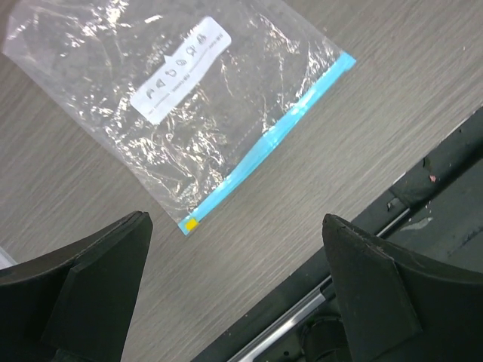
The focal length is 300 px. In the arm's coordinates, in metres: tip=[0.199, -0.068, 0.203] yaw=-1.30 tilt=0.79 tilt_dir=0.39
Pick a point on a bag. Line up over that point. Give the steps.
Bag: at (190, 88)
Going straight down, the gripper lands at: (256, 181)
Gap right in the image ≈ -0.075 m
Gap up in the image ≈ 0.106 m
Image right, in the arm's axes = (cos(yaw), sin(yaw)) = (cos(-1.30), sin(-1.30)) = (0.267, -0.964)
Image up, in the arm's axes = (-sin(yaw), cos(yaw)) = (0.964, 0.267)
Move = gap right × image right + gap up × image up = -0.075 × (0.267, -0.964) + 0.106 × (0.964, 0.267) = (0.082, 0.101) m
Target = tip + move = (0.199, -0.068) + (0.082, 0.101) = (0.281, 0.033) m
Distance to move = √(0.082² + 0.101²) = 0.130 m
Lined up before the move (within 0.02 m)? 0.130 ≥ 0.02, so no
